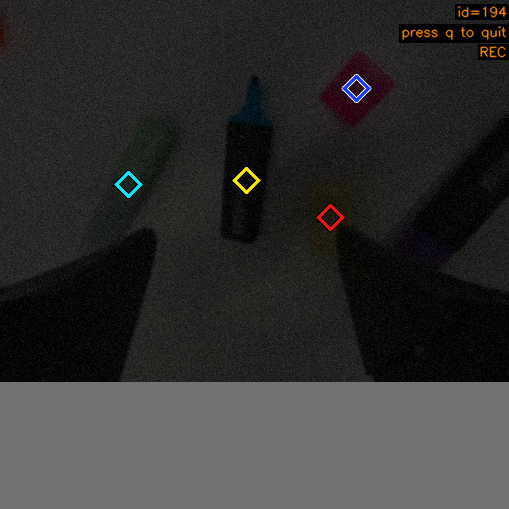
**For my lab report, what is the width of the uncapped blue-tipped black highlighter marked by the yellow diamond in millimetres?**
A grasp on the uncapped blue-tipped black highlighter marked by the yellow diamond requires a jaw opening of about 26 millimetres.

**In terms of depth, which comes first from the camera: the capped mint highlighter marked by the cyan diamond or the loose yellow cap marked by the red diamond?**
Between the loose yellow cap marked by the red diamond and the capped mint highlighter marked by the cyan diamond, the nearer to the camera turns out to be the loose yellow cap.

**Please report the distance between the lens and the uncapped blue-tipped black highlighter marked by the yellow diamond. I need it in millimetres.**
The distance from the camera to the uncapped blue-tipped black highlighter marked by the yellow diamond is 187 millimetres.

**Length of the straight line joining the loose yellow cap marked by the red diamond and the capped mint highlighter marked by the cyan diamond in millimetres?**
As the crow flies, the loose yellow cap marked by the red diamond to the capped mint highlighter marked by the cyan diamond is 130 millimetres.

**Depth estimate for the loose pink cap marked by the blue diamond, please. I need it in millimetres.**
The loose pink cap marked by the blue diamond sits 165 millimetres from the camera.

